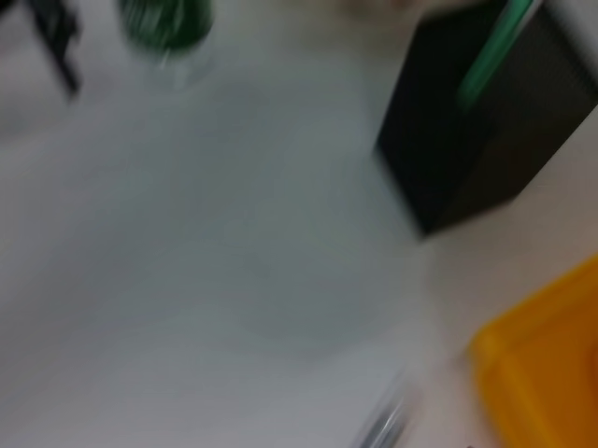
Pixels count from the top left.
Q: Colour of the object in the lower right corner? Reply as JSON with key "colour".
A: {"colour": "yellow-orange"}
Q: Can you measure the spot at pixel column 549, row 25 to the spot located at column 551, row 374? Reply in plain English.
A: The distance of the spot at pixel column 549, row 25 from the spot located at column 551, row 374 is about 0.190 meters.
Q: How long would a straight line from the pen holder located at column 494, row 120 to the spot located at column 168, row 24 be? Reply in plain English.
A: The vector from the pen holder located at column 494, row 120 to the spot located at column 168, row 24 has a length of 0.202 meters.
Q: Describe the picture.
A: A blurry view of a pale surface with a black box-like object holding a green stick, a yellow-orange object at the lower right, and a green object at the top.
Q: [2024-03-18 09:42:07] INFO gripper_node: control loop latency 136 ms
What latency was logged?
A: 136 ms
